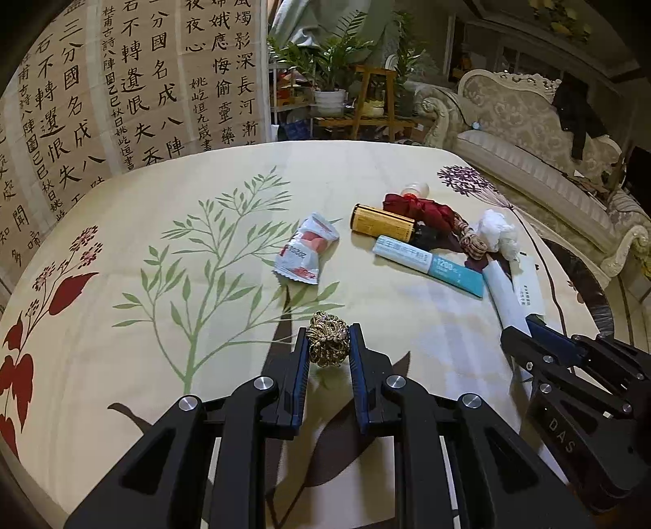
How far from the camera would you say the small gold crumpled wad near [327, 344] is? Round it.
I'd estimate 11 centimeters.
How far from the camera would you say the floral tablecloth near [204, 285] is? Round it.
I'd estimate 17 centimeters.
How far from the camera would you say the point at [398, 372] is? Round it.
I'd estimate 13 centimeters.
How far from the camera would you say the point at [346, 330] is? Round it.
I'd estimate 11 centimeters.
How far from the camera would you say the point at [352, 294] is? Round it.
I'd estimate 17 centimeters.
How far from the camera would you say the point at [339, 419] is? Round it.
I'd estimate 11 centimeters.
